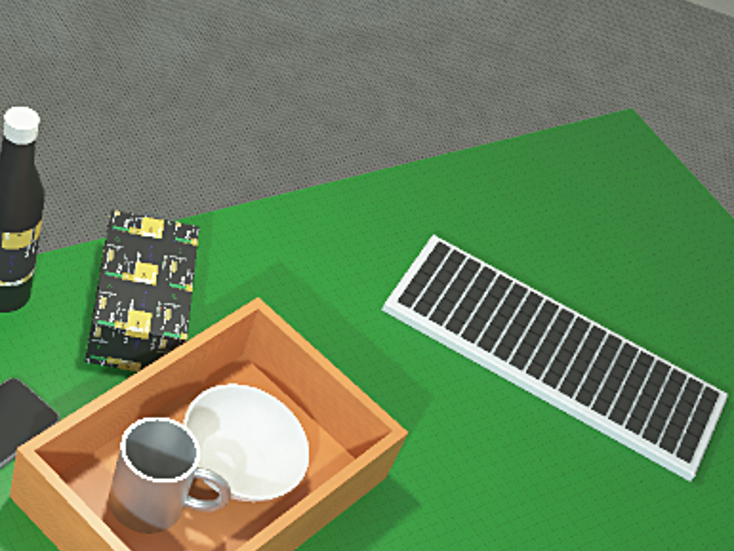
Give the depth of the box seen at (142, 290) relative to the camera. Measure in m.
1.39 metres
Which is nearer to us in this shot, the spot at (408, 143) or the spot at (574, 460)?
the spot at (574, 460)
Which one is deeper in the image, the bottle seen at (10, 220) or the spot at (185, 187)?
the spot at (185, 187)
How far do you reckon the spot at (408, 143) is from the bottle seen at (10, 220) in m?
1.64 metres
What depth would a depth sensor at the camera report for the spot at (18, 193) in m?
1.29 metres
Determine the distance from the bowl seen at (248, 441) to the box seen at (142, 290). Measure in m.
0.18 metres
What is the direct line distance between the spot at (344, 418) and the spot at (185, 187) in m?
1.33 metres
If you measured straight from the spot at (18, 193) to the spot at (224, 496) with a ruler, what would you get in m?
0.33 metres
